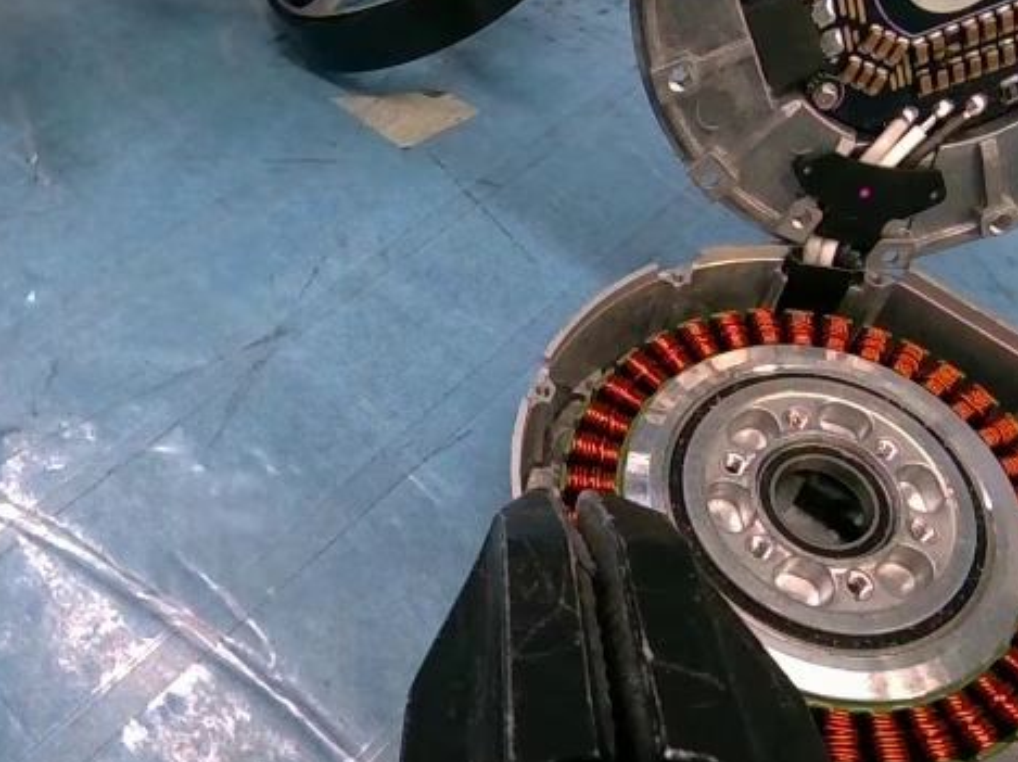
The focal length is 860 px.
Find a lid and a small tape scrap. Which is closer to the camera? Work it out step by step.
Lid: at (910, 37), depth ≈ 13.3 cm
Small tape scrap: at (402, 116), depth ≈ 22.3 cm
Depths: 13.3 < 22.3
Closer: lid
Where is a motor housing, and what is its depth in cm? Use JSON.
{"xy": [845, 517], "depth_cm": 13.4}
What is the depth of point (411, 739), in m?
0.065
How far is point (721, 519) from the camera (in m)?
0.130
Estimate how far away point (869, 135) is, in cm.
14.2
